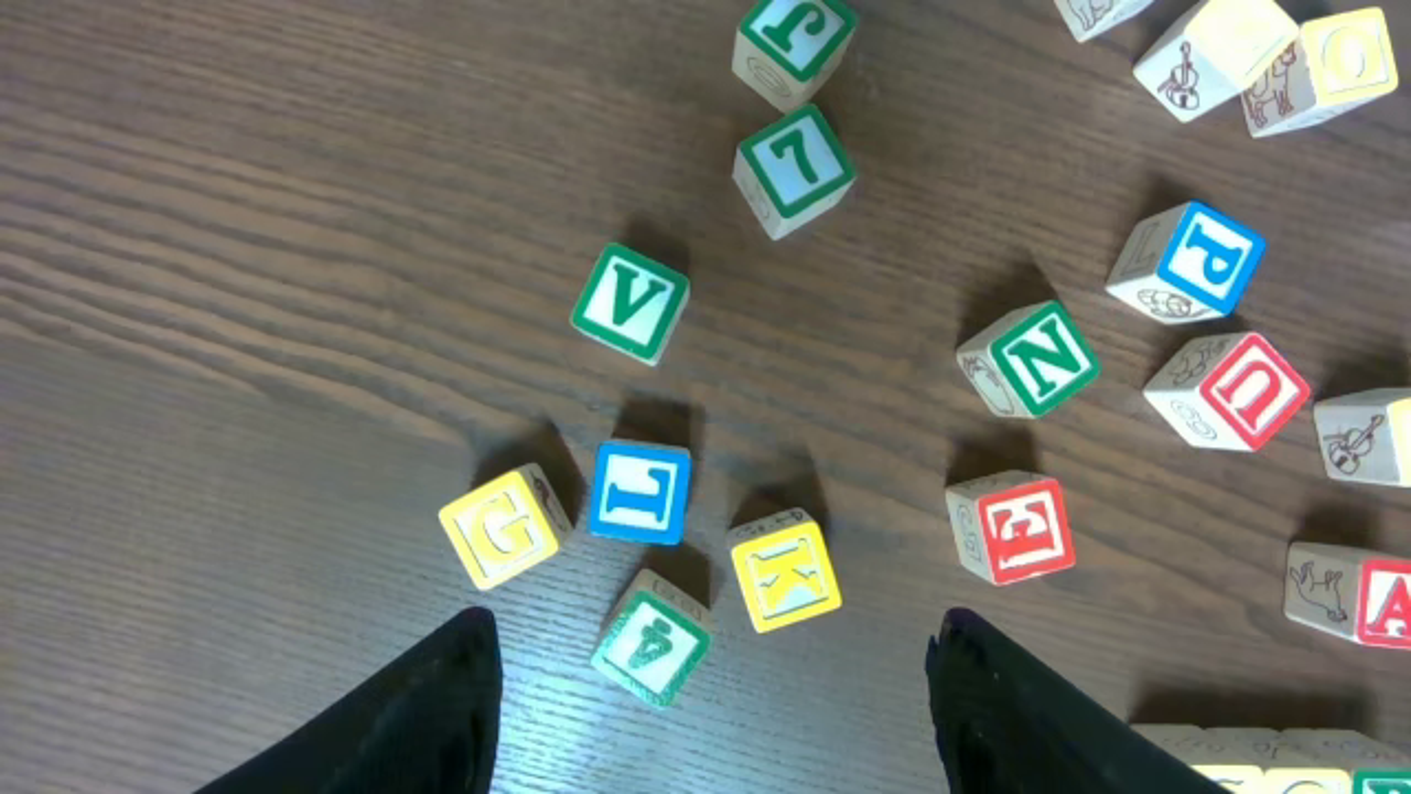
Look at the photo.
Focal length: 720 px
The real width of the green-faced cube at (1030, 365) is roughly 1.5 inches.
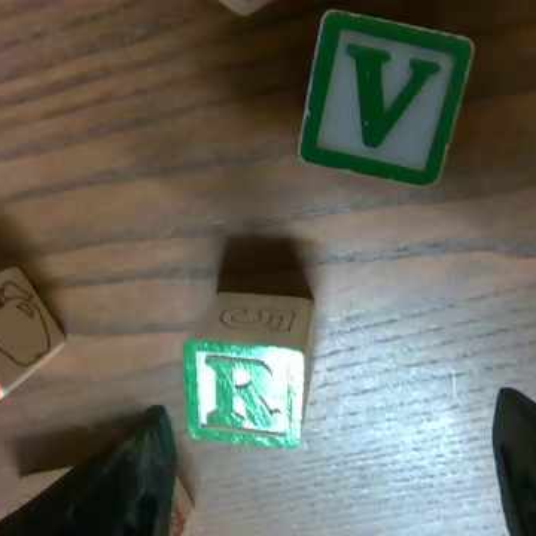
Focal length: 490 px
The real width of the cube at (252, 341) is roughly 1.2 inches.
